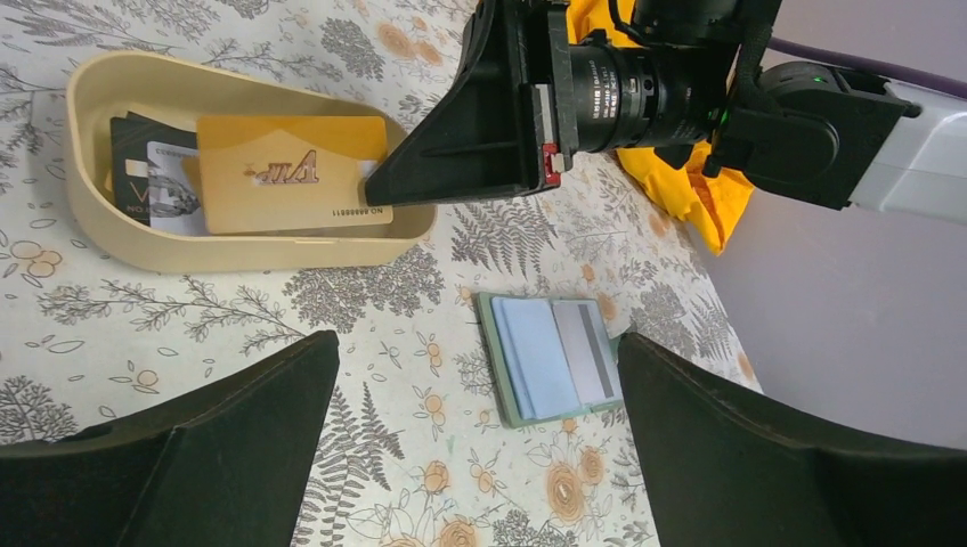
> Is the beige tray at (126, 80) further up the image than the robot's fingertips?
Yes.
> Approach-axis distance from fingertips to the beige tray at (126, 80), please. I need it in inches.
5.4 inches.
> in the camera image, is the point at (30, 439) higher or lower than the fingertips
Lower.
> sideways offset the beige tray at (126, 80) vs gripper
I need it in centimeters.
Left by 16.8 centimeters.
